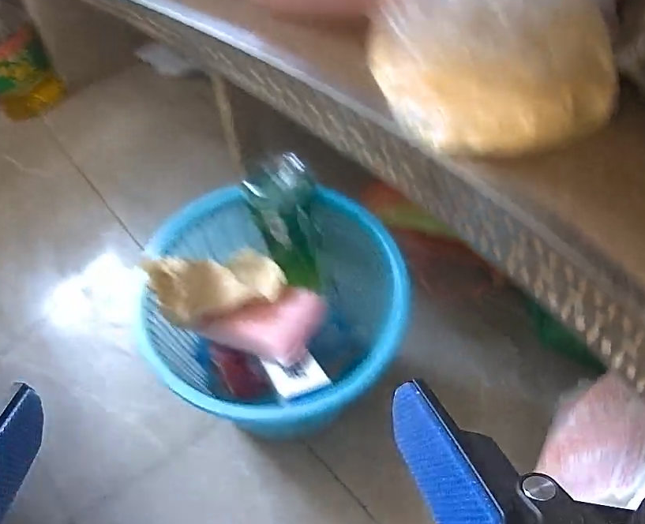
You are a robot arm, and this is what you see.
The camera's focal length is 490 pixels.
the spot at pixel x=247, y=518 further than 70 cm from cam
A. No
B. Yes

A

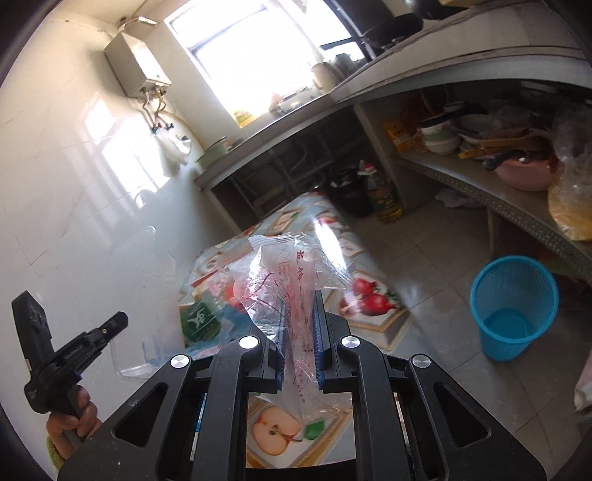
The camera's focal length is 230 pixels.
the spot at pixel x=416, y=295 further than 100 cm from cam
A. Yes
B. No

B

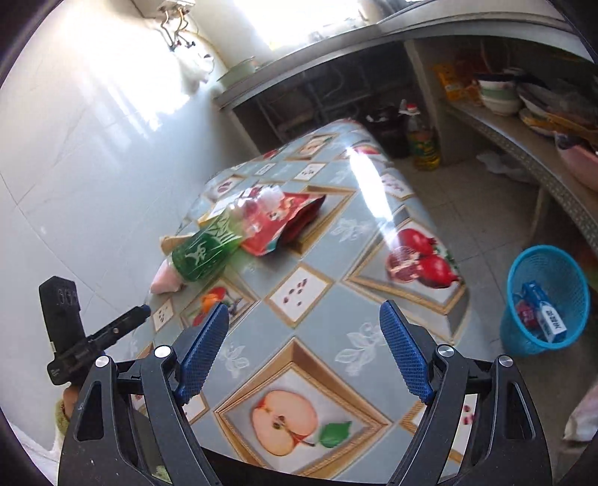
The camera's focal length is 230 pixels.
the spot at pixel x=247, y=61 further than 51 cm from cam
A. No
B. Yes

B

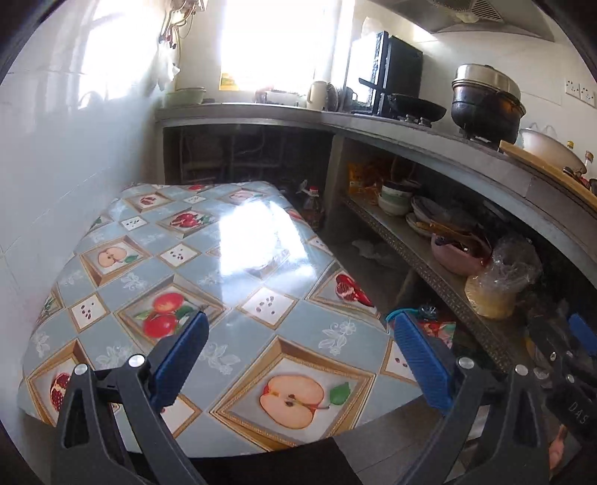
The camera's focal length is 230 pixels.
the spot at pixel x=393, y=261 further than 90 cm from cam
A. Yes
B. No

A

